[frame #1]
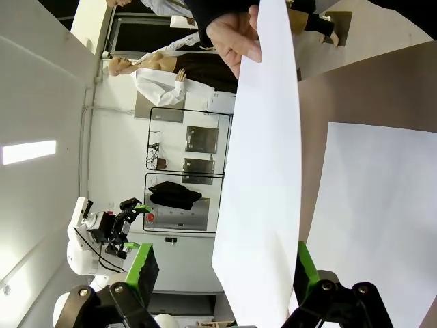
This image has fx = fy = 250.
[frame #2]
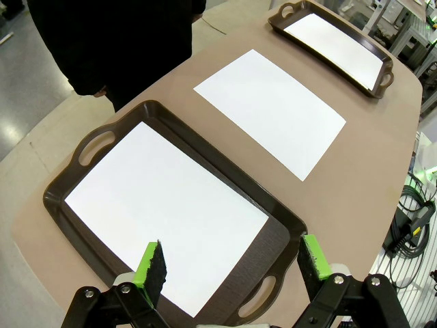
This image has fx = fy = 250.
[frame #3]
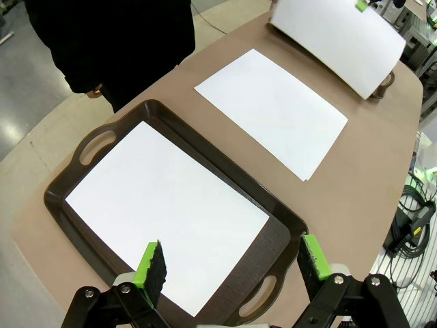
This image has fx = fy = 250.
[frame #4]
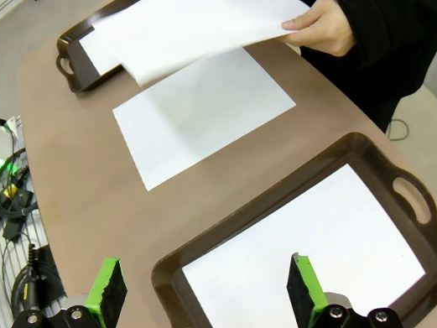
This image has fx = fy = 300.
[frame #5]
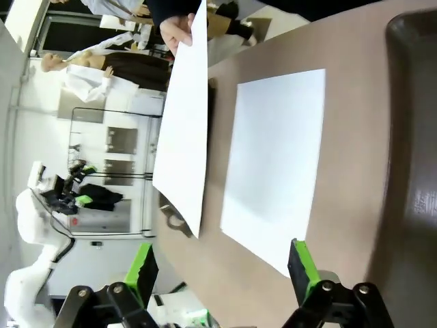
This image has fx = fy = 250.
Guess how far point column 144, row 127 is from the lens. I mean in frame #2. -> 45 centimeters
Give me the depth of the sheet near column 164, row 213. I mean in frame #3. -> 40 centimeters
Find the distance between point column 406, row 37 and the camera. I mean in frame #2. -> 130 centimeters
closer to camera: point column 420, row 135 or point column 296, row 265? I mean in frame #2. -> Point column 296, row 265
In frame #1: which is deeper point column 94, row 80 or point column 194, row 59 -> Point column 94, row 80
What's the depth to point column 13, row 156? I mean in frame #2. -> 124 centimeters
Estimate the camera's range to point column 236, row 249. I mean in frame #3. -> 39 centimeters
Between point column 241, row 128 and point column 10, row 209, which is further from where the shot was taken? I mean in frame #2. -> Point column 10, row 209
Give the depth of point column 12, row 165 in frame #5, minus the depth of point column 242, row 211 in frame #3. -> 275 centimeters
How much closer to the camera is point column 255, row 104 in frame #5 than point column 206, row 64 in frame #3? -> 12 centimeters
